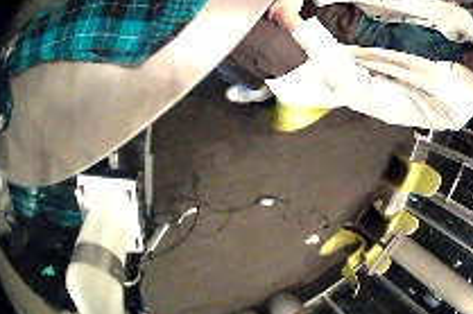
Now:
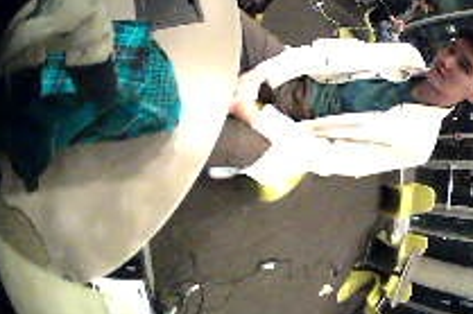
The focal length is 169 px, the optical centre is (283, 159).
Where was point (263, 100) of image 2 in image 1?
[305, 17]
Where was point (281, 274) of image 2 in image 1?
[276, 213]
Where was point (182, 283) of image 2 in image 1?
[180, 204]
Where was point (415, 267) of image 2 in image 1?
[399, 245]
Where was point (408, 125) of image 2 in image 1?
[454, 83]
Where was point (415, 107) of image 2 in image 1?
[465, 70]
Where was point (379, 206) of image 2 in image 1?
[384, 175]
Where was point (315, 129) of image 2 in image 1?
[357, 57]
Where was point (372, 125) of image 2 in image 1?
[418, 70]
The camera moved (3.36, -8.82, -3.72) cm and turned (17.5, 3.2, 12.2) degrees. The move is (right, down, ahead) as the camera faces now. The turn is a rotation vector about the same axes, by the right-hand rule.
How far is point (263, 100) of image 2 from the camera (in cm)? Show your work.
Match in image 1: (305, 17)
Lens distortion: too large to triangulate
Depth ≈ 62.8 cm
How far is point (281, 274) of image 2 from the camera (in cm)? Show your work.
Match in image 1: (276, 213)
Lens distortion: too large to triangulate
Depth ≈ 131.7 cm
